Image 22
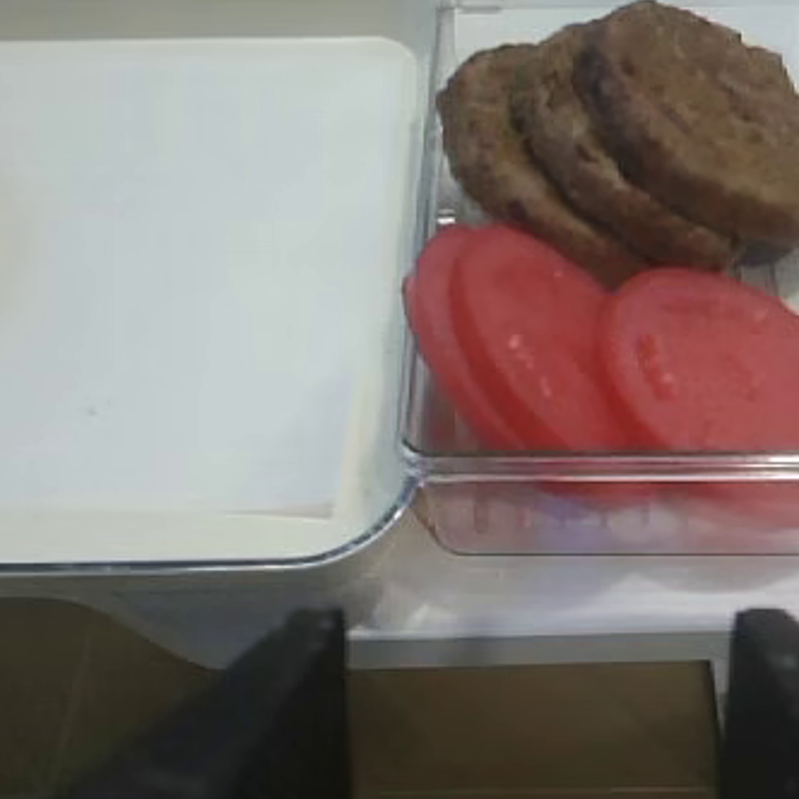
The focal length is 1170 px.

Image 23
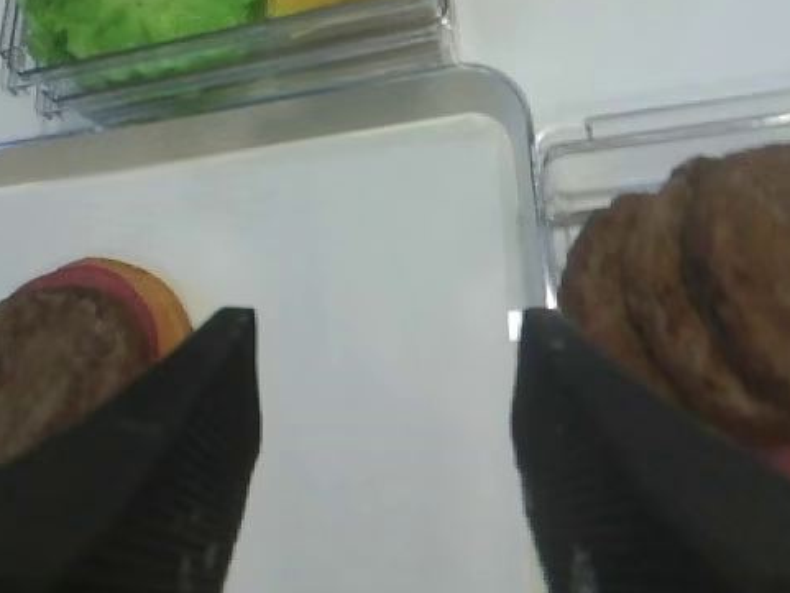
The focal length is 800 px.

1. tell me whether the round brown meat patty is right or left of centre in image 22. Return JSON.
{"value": "right"}
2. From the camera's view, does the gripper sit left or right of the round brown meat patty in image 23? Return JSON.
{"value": "right"}
